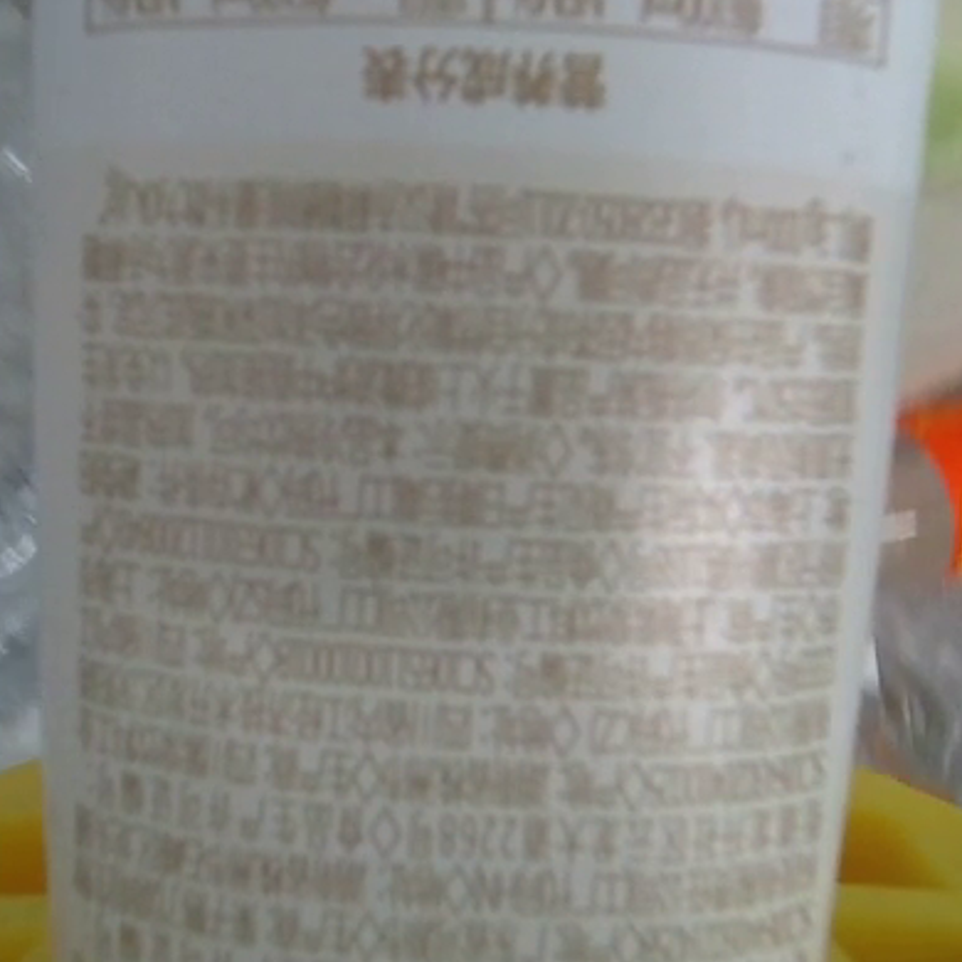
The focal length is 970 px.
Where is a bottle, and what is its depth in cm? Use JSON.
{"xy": [482, 141], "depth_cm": 4.5}
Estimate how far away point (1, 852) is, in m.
0.069
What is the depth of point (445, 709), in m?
0.047
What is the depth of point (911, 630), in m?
0.341
